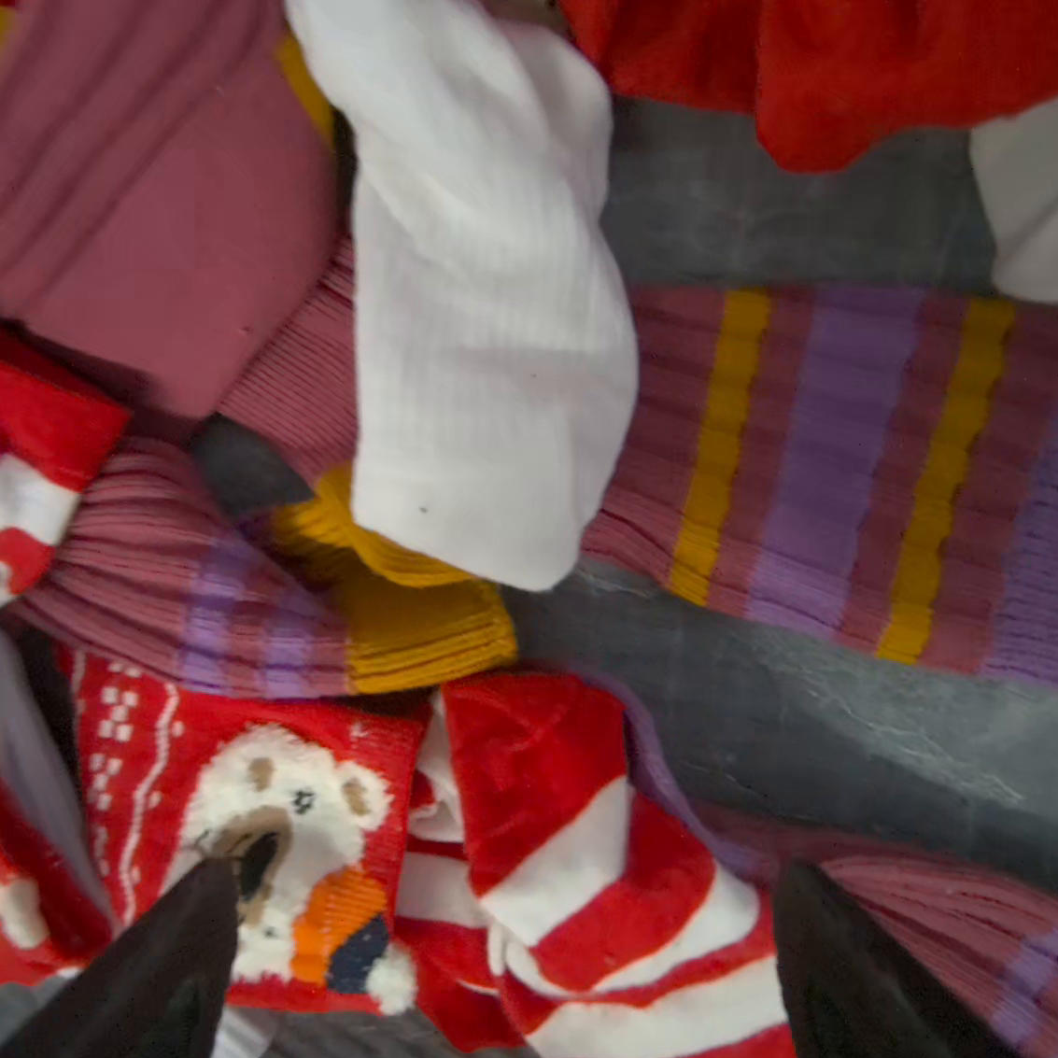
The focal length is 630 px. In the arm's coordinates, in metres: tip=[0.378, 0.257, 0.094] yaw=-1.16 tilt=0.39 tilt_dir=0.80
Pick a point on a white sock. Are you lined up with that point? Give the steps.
White sock: at (496, 336)
Where the gripper would land: (526, 791)
Offset right in the image ≈ -0.009 m
Offset up in the image ≈ 0.087 m
Image right, in the arm's axes = (cos(yaw), sin(yaw)) = (cos(-1.16), sin(-1.16)) = (0.399, -0.917)
Image up, in the arm's axes = (-sin(yaw), cos(yaw)) = (0.917, 0.399)
Move = offset right × image right + offset up × image up = -0.009 × (0.399, -0.917) + 0.087 × (0.917, 0.399) = (0.076, 0.043) m
Target = tip + move = (0.378, 0.257) + (0.076, 0.043) = (0.454, 0.300) m
Length of the move = √(0.076² + 0.043²) = 0.087 m
Lined up (within 0.02 m)? 0.087 ≥ 0.02, so no
